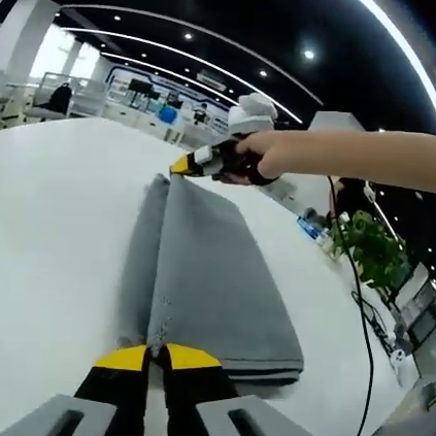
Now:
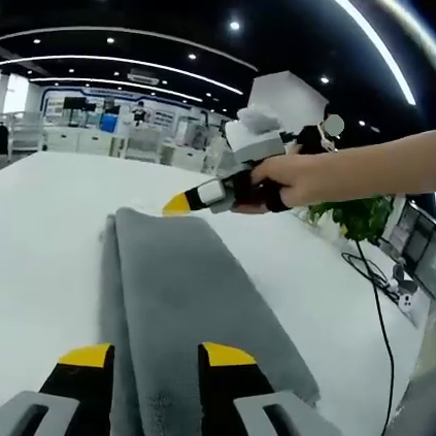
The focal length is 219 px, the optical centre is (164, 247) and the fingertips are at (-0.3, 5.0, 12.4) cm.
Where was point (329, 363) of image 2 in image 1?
[316, 355]
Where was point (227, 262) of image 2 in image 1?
[248, 237]
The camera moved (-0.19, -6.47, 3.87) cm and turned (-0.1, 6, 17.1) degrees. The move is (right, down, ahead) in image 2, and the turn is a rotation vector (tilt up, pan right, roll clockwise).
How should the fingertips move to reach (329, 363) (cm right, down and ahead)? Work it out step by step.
Same point in image 1: (316, 355)
Lens distortion: too large to triangulate
Depth by eye ~ 18.7 cm
Right of the camera ~ 20.7 cm
Down from the camera ~ 14.7 cm
Offset = (right, down, depth) - fingertips = (20.7, 14.7, 18.7) - (-0.3, 5.0, 12.4) = (21.0, 9.7, 6.3) cm
Would the fingertips close on that exact spot? no
